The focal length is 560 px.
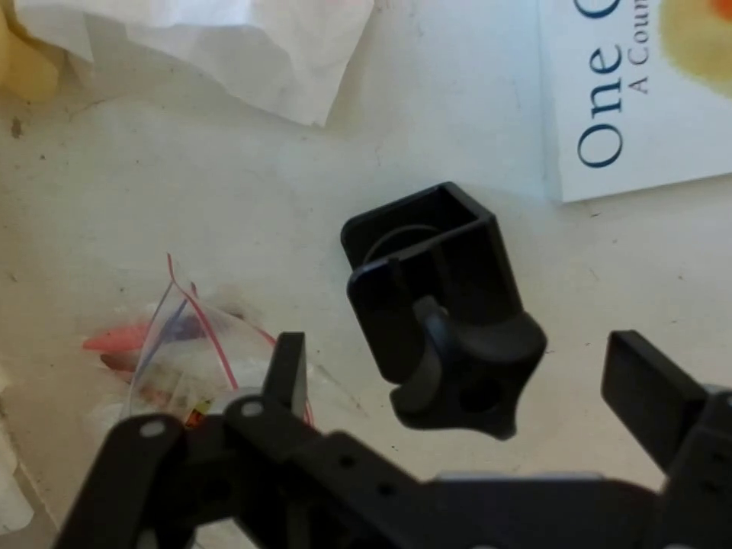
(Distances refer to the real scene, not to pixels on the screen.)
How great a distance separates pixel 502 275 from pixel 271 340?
0.12 meters

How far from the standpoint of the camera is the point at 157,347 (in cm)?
24.5

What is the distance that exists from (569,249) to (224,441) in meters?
0.20

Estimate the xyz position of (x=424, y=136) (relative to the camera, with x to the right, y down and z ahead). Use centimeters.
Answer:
(2.4, -5.8, 23.7)

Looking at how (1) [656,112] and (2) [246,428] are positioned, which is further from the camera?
(1) [656,112]

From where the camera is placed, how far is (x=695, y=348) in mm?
281

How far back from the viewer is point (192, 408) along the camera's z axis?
266 millimetres

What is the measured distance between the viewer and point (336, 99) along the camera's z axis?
229mm

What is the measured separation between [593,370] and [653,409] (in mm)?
154

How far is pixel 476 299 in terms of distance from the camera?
7.20 inches

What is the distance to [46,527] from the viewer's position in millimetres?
288

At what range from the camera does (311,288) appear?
10.10 inches

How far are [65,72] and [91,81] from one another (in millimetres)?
10

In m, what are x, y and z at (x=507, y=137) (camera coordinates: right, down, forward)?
(0.060, -0.058, 0.240)

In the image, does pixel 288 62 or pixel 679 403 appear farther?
pixel 288 62

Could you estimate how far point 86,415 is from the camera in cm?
27.0

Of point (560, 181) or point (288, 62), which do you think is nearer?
point (288, 62)

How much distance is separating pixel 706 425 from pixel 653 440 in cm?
3.5

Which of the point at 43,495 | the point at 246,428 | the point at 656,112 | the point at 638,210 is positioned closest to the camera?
the point at 246,428

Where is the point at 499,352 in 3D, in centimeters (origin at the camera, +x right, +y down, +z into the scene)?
(3.3, 1.9, 13.7)

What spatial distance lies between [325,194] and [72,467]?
0.19m

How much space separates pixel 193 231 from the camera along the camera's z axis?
0.797 feet

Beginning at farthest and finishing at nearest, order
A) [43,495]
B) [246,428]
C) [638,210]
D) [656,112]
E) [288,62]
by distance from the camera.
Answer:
[43,495] > [638,210] > [656,112] > [288,62] > [246,428]
